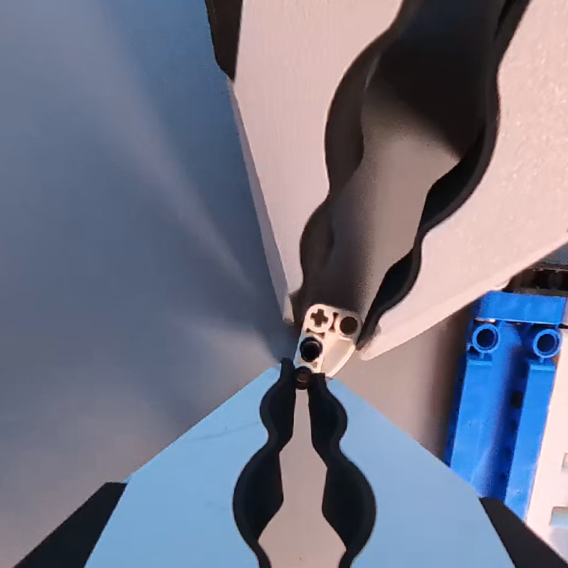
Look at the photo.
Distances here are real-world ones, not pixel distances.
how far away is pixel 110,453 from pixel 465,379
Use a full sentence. Taking depth into account, pixel 465,379 and pixel 110,453 are 104 mm apart.
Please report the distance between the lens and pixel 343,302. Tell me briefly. The camera's distance to pixel 343,302 comes out to 163 mm.
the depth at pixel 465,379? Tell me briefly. Looking through the camera, pixel 465,379 is about 152 mm away.
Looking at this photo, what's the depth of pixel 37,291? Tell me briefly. The range from the camera to pixel 37,291 is 168 mm.
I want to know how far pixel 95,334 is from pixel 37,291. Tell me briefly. The 3D distance between pixel 95,334 and pixel 37,291 comes to 19 mm.
